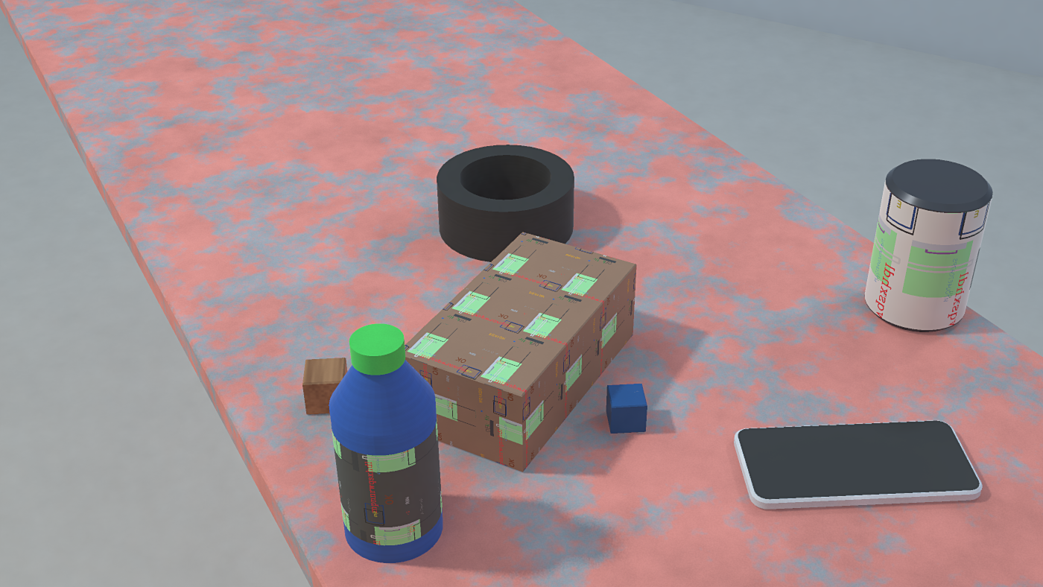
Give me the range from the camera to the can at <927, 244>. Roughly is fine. 87 cm
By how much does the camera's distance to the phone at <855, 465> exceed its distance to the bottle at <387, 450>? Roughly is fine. 10 cm
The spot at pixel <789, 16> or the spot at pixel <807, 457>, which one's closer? the spot at pixel <807, 457>
